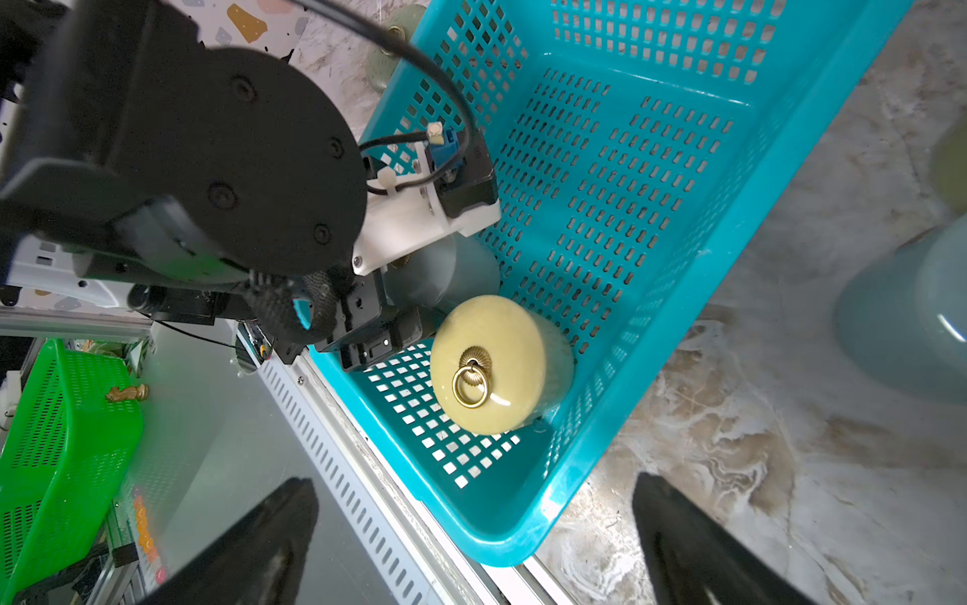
Image up/down needed from the tool axis for the turquoise basket at pixel <656, 114>	up
the turquoise basket at pixel <656, 114> depth along approach from fingertips	24 centimetres
